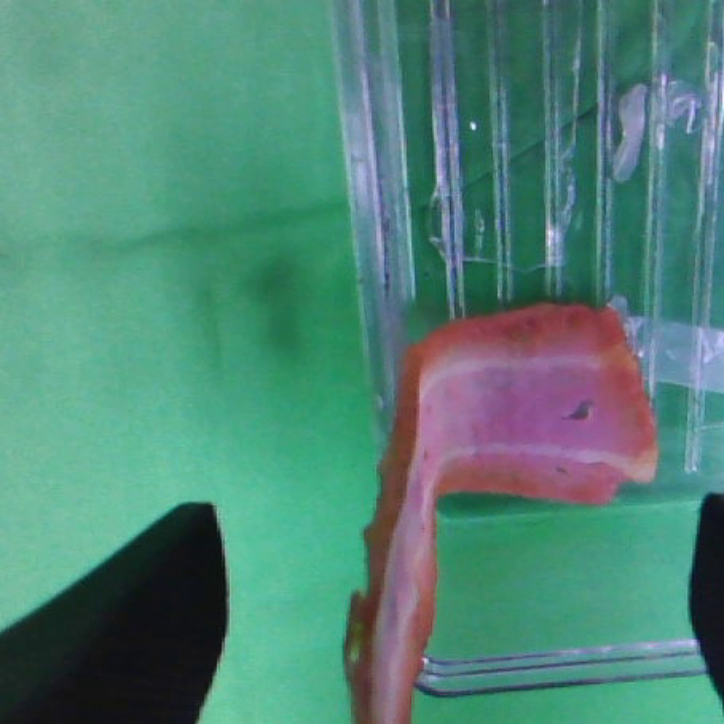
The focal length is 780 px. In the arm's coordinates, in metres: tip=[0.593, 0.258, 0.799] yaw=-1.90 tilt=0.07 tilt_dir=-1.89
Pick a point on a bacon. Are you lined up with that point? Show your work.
Bacon: at (520, 402)
Going straight down, the gripper lands at: (437, 415)
Error right in the picture ≈ 0.020 m
Error up in the picture ≈ -0.002 m
Picture right, in the arm's axes = (cos(yaw), sin(yaw)) = (cos(-1.90), sin(-1.90)) = (-0.323, -0.946)
Picture up, in the arm's axes = (-sin(yaw), cos(yaw)) = (0.946, -0.323)
Move = error right * picture right + error up * picture up = 0.020 * (-0.323, -0.946) + (-0.002) * (0.946, -0.323) = (-0.008, -0.018) m
Goal = tip + move = (0.593, 0.258) + (-0.008, -0.018) = (0.585, 0.240) m
Distance to move = sqrt((-0.008)^2 + (-0.018)^2) = 0.01970 m
Lined up (within 0.02 m)? 0.01970 < 0.02, so yes
